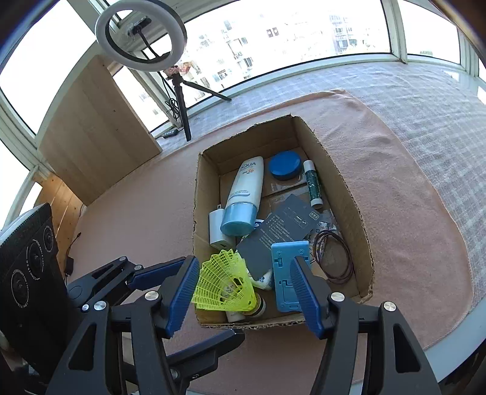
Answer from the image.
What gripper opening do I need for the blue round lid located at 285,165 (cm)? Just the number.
4.9
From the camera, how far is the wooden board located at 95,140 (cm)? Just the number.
45.7
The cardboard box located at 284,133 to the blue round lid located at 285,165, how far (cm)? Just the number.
5.8
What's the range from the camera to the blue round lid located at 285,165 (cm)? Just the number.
26.3
